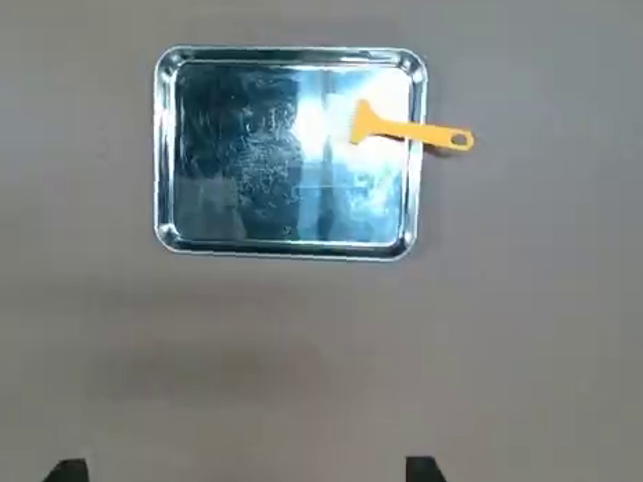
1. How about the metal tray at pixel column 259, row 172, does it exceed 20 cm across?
yep
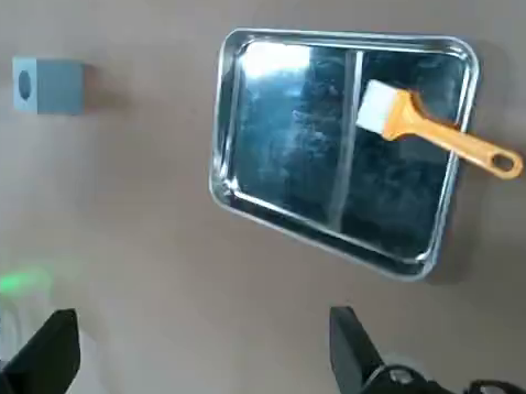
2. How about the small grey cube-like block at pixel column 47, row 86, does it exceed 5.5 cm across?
yep
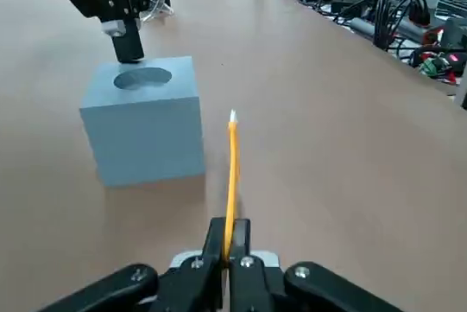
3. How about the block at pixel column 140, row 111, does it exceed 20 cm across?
nope
